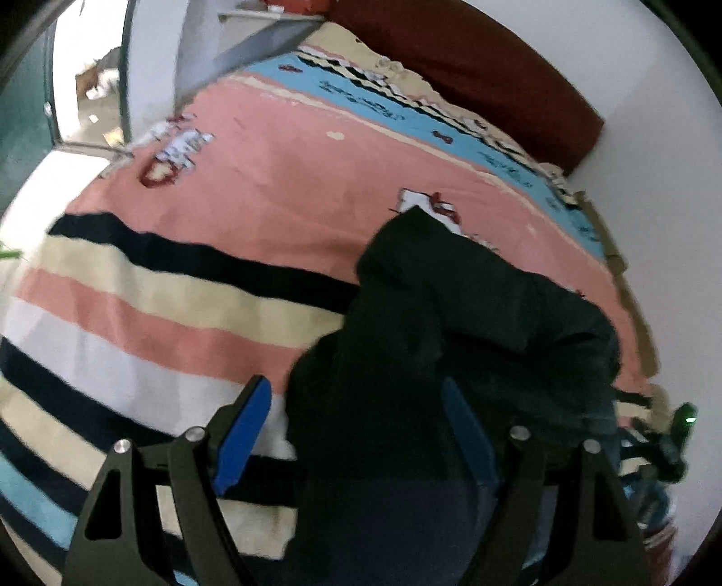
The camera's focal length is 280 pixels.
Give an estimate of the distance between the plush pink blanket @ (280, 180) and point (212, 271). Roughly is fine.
0.17 m
